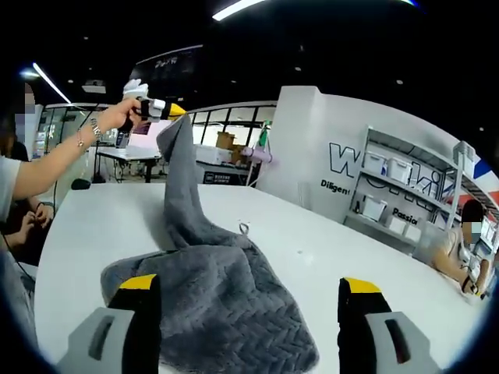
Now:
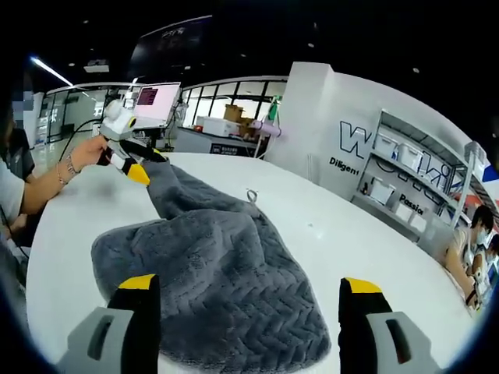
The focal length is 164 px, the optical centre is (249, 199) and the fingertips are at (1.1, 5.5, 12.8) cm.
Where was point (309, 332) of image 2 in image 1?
[297, 347]
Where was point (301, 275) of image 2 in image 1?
[289, 299]
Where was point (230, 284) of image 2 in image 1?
[225, 308]
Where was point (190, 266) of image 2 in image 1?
[190, 294]
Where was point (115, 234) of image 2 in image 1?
[122, 264]
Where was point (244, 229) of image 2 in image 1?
[236, 261]
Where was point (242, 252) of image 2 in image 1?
[234, 281]
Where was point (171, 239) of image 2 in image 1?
[172, 271]
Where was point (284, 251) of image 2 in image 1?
[274, 278]
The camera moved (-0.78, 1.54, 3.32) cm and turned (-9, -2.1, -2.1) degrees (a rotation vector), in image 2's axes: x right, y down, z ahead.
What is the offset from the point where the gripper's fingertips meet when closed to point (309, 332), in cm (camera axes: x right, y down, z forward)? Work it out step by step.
Same point in image 1: (297, 347)
Lens distortion: too large to triangulate
Depth by eye ~ 13.4 cm
Right of the camera ~ 6.9 cm
Down from the camera ~ 15.4 cm
From the fingertips = (right, down, depth) - fingertips = (6.9, 15.4, 13.4) - (1.1, 5.5, 12.8) = (5.8, 9.9, 0.6) cm
Between the fingers? no
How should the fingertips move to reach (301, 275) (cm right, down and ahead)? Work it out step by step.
Same point in image 1: (289, 299)
Lens distortion: significant, but it mostly cancels in the depth
With the camera's turn undone = (289, 299) rotated by (9, 2.1, 2.1) degrees = (289, 269)
Shift in x = 289 - 301 = -12 px
Pixels from centre = 289 - 249 = 40 px
Depth = (focal length * move right - pixels from centre * move ahead) / shift = (164 * (-0.78) - 40 * 3.32) / (-12) = (-127.92 - 132.8) / (-12) = -260.72 / (-12) = 21.7 cm
Right of the camera ~ 7.7 cm
Down from the camera ~ 11.2 cm
From the fingertips = (right, down, depth) - fingertips = (7.7, 11.2, 21.7) - (1.1, 5.5, 12.8) = (6.6, 5.7, 8.9) cm
Between the fingers? no
